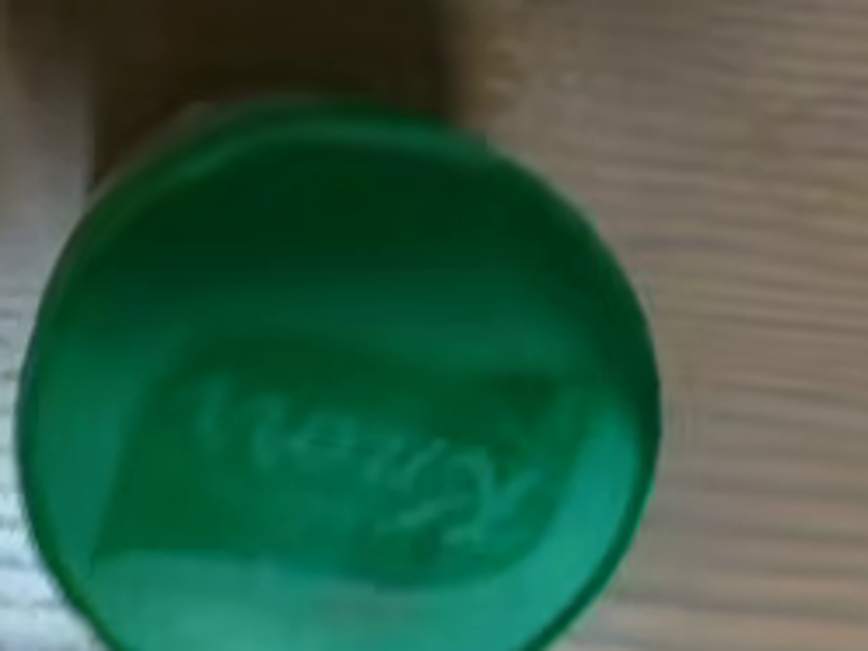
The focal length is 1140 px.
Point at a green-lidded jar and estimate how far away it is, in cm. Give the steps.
Position in the image: (337, 425)
Endpoints: (40, 320), (634, 518)
Size in the image = √((634 − 40)² + (518 − 320)²) = 626 px
Real size ≈ 6.4 cm
Distance = focal length × real size ÷ size in the image = 1140 × 6.4 ÷ 626 = 11.7 cm
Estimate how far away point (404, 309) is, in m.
0.112
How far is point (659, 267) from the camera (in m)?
0.198
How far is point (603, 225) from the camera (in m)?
0.195
